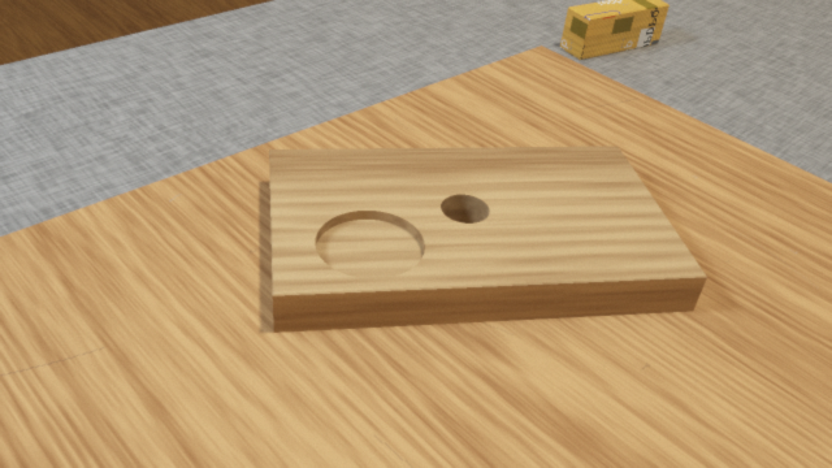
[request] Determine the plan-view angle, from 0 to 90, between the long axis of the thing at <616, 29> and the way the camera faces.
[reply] approx. 55 degrees
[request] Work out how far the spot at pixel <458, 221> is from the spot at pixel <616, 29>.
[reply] approx. 0.221 m
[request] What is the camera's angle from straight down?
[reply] approx. 53 degrees
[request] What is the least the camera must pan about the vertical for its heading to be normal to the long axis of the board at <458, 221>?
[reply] approx. 9 degrees
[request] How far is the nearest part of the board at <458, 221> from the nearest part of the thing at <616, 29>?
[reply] approx. 0.132 m
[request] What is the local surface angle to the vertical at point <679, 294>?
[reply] approx. 0 degrees
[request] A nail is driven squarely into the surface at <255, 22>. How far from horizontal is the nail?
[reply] approx. 90 degrees
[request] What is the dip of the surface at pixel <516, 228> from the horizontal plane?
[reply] approx. 0 degrees
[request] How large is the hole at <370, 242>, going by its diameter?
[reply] approx. 0.041 m
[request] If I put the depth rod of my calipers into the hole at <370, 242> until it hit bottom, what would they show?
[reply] approx. 0.004 m
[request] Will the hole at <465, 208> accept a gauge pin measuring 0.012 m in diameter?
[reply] yes
